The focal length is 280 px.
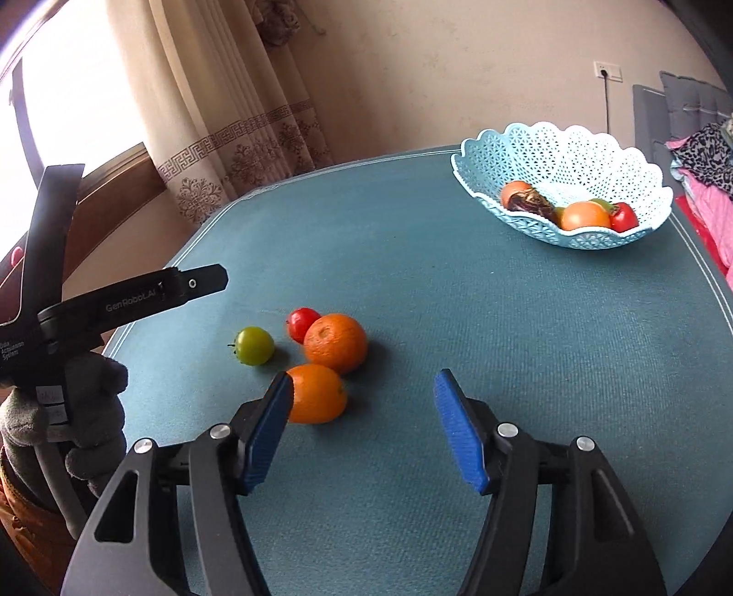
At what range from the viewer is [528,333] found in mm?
153

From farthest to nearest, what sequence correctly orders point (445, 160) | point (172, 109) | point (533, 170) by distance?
point (172, 109), point (445, 160), point (533, 170)

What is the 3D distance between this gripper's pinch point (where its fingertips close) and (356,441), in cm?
4.3

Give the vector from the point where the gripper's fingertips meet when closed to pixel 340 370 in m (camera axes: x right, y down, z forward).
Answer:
(-0.015, 0.004, 0.033)

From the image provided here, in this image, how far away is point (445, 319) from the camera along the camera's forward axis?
18.3cm

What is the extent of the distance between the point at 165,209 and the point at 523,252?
2.607 feet

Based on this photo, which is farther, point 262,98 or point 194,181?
point 262,98

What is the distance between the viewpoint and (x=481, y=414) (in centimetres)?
8.1

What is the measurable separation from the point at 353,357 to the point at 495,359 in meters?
0.084

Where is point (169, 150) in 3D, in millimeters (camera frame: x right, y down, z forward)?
(-483, -376, 497)

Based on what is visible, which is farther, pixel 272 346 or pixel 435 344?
pixel 272 346

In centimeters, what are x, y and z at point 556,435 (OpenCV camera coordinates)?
(9.8, 6.8, 10.6)

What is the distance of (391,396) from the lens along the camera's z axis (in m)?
0.156

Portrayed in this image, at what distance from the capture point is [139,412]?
19.9 cm

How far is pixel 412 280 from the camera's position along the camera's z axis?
219mm

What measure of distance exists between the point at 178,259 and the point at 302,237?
0.275 metres

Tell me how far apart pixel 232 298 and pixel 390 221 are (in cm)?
19.0

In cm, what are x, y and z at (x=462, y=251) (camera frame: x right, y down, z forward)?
(8.3, -4.3, 22.6)

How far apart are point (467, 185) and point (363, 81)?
128.9 cm

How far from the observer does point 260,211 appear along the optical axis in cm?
44.4

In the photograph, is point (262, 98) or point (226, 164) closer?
point (226, 164)

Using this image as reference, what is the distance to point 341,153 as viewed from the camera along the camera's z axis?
1.358 meters

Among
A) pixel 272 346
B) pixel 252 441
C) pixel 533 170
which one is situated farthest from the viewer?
pixel 533 170

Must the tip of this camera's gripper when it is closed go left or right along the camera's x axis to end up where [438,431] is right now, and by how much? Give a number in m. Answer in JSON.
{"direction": "right", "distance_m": 0.038}

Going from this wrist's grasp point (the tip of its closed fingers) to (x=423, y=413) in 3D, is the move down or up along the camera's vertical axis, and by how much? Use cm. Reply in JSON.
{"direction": "down", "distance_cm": 2.4}

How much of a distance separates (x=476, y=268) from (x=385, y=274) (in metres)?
0.075

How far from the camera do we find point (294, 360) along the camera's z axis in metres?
0.196
